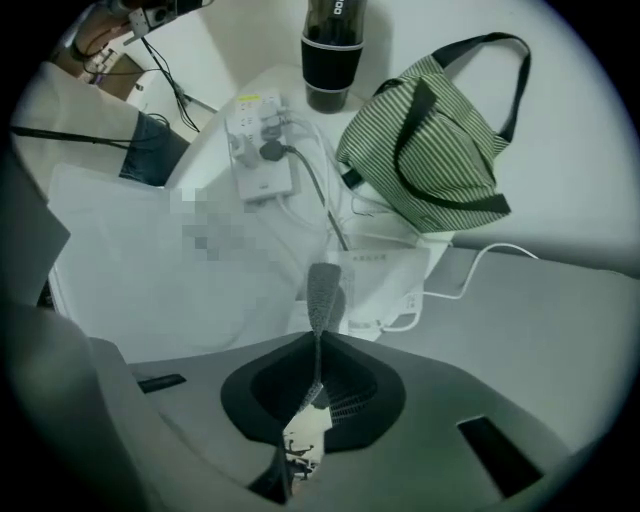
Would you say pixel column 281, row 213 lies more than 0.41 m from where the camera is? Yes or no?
no
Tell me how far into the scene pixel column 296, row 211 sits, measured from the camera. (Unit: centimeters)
26.8 cm
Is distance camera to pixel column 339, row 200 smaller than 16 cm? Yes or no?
no
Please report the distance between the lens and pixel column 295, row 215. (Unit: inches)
10.5 in
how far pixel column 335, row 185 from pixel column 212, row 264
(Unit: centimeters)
28.2 cm
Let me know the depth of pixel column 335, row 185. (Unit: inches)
10.6 in
